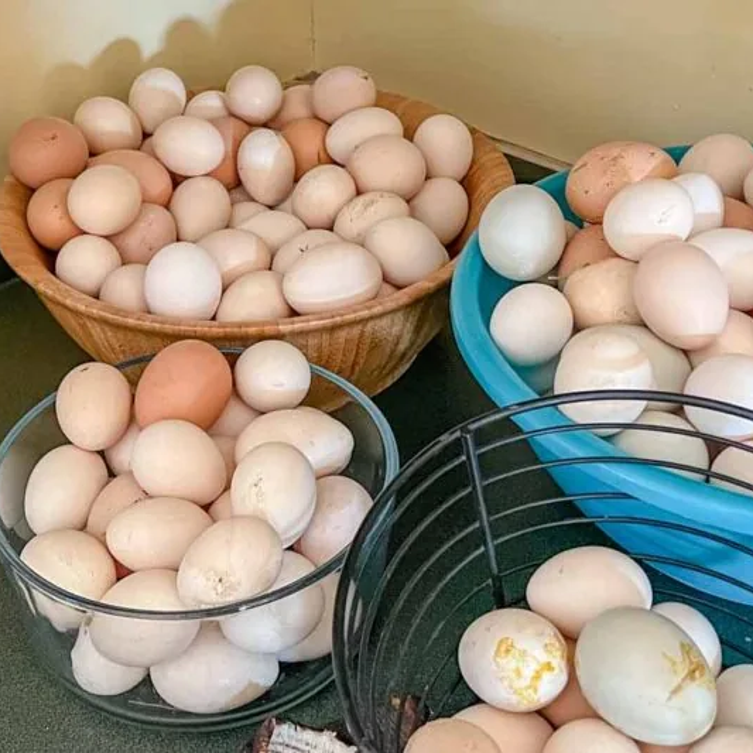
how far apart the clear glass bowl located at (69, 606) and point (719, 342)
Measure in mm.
351 mm
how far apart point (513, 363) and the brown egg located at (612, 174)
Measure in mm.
127 mm
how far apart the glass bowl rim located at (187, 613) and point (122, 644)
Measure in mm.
39 mm
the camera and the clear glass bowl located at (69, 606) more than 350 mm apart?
Yep
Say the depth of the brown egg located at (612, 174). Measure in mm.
953 mm
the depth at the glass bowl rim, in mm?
840 mm
